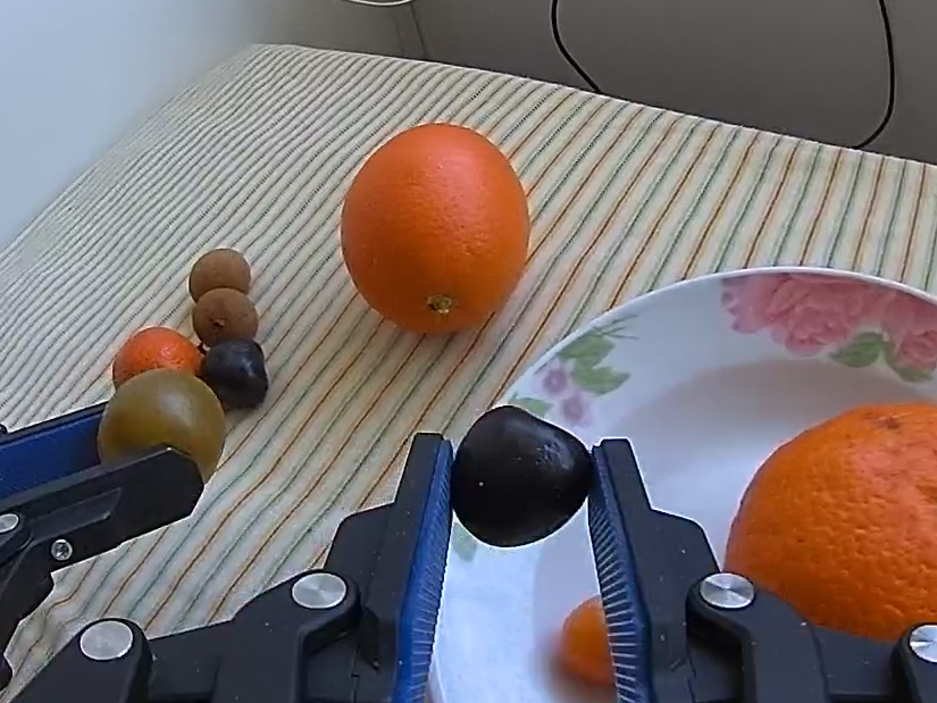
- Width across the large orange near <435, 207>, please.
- Looks like 61 mm.
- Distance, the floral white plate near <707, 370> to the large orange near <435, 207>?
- Roughly 93 mm in a straight line.
